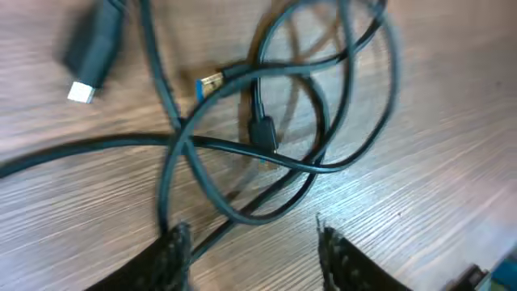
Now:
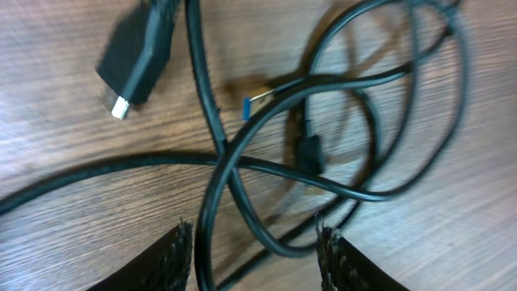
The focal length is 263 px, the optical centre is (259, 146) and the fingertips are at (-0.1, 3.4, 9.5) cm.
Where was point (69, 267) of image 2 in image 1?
[39, 247]
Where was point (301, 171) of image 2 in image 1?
[255, 148]
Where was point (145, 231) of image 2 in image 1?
[113, 209]
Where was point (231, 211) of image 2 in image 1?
[193, 189]
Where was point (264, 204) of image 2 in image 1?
[225, 181]
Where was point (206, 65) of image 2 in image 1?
[159, 52]
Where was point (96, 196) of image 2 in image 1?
[61, 178]
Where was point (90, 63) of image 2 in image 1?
[52, 54]
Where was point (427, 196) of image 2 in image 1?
[374, 171]
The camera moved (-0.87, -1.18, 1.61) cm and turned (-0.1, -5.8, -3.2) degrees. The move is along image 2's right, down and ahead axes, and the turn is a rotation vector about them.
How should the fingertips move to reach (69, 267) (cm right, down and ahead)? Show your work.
Match in image 1: (39, 247)
Lens distortion: small
Corrected for the turn = (39, 247) rotated by (0.1, 5.8, 3.2) degrees = (76, 228)
Disparity in y = 228 - 267 = -39 px
Pixels from centre = 228 - 146 = 82 px
Depth = (focal length × move down - pixels from centre × move ahead) / disparity = (263 × (-1.18) - 82 × 1.61) / (-39) = (-310.34 - 132.02) / (-39) = -442.36 / (-39) = 11.3 cm
Right of the camera ≈ -8.3 cm
Down from the camera ≈ 5.3 cm
From the fingertips = (right, down, depth) - fingertips = (-8.3, 5.3, 11.3) - (-0.1, 3.4, 9.5) = (-8.2, 1.9, 1.8) cm
Is that point where the fingertips would close? no
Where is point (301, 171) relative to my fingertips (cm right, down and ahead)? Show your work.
Match in image 1: (255, 148)
Lens distortion: small
Corrected for the turn = (255, 148) rotated by (0.1, 5.8, 3.2) degrees = (282, 148)
Disparity in y = 148 - 171 = -23 px
Pixels from centre = 148 - 146 = 2 px
Depth = (focal length × move down - pixels from centre × move ahead) / disparity = (263 × (-1.18) - 2 × 1.61) / (-23) = (-310.34 - 3.22) / (-23) = -313.56 / (-23) = 13.6 cm
Right of the camera = (x - centre x) × depth / focal length = (301 - 259) × 13.6 / 263 = 2.2 cm
Down from the camera = (y - centre y) × depth / focal length = (171 - 146) × 13.6 / 263 = 1.3 cm
From the fingertips = (right, down, depth) - fingertips = (2.2, 1.3, 13.6) - (-0.1, 3.4, 9.5) = (2.3, -2.1, 4.1) cm
Is that point where the fingertips would close? no
